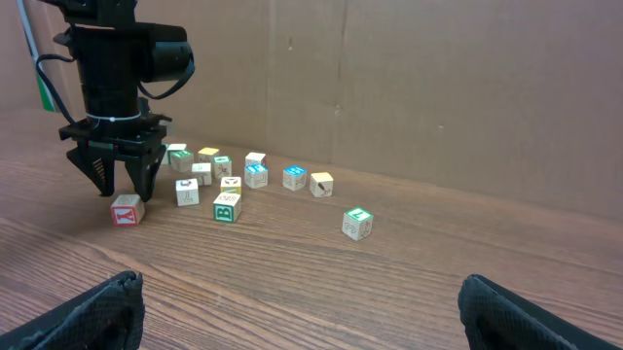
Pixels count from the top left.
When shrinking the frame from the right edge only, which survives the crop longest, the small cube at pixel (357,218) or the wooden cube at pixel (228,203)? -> the wooden cube
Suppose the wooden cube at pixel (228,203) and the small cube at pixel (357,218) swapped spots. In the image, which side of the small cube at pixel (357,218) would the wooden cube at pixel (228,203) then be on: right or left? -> right
